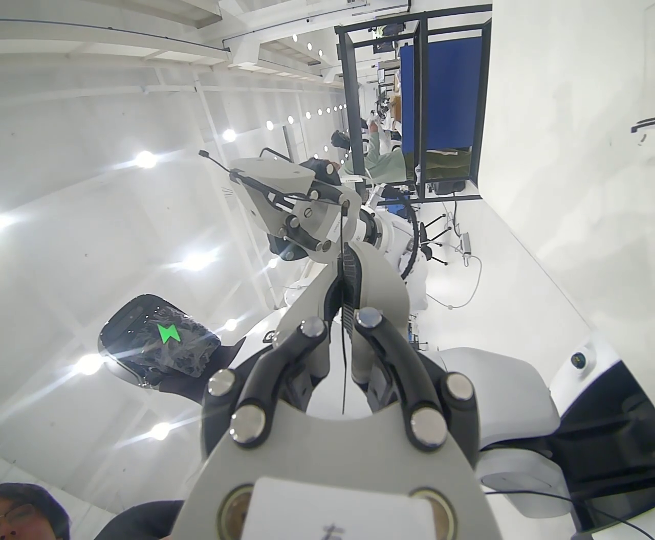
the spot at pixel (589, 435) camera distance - 59.4 centimetres.
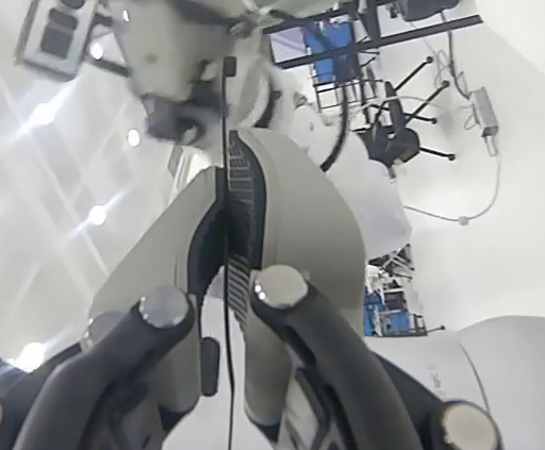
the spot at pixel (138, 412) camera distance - 8.2 centimetres.
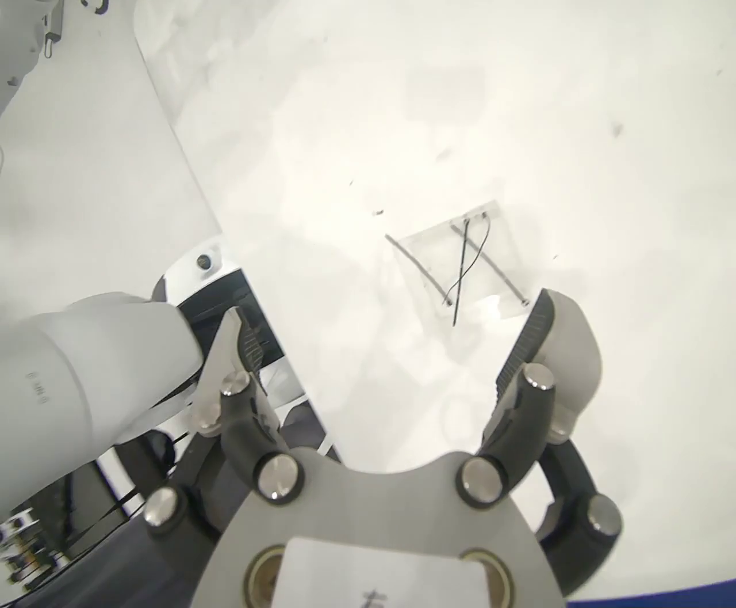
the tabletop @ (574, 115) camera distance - 20.1 centimetres.
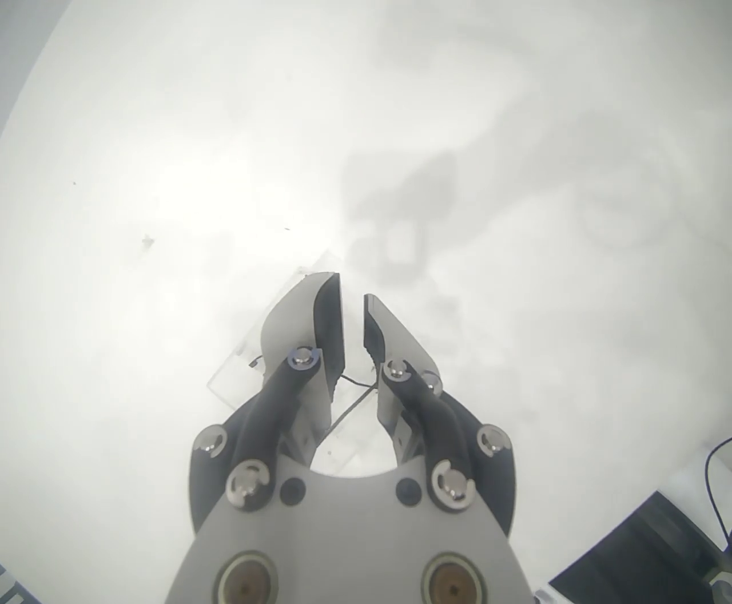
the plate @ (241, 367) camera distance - 20.3 centimetres.
